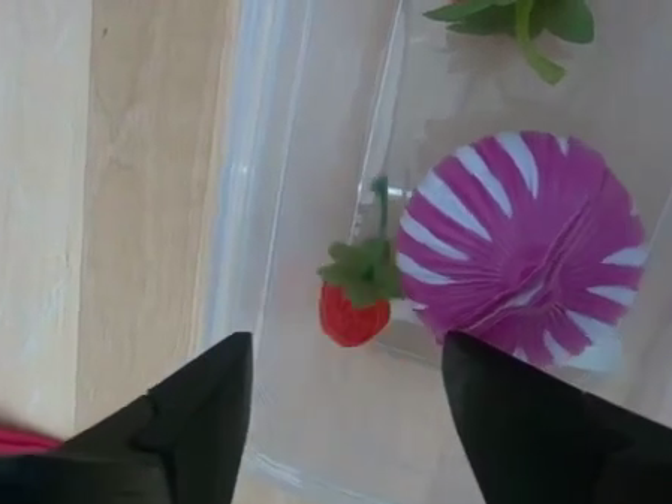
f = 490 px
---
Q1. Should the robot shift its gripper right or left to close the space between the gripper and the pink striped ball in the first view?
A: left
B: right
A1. B

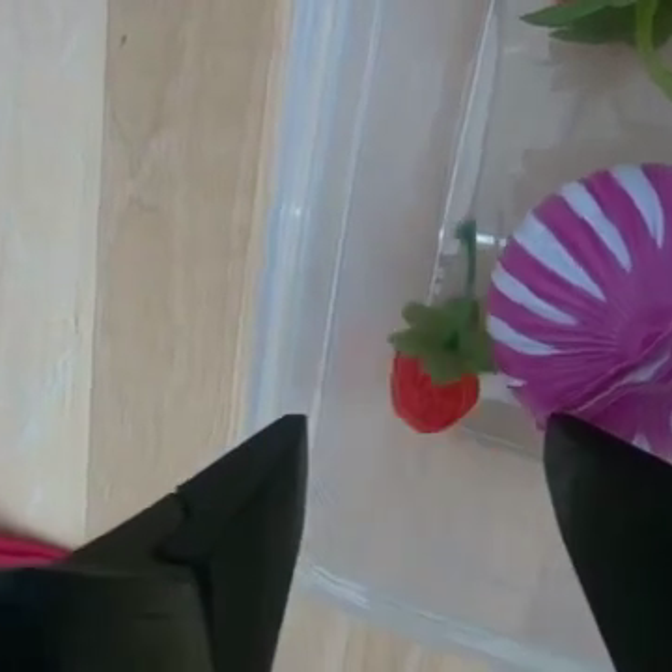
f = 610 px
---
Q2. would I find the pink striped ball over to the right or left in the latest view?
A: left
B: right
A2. B

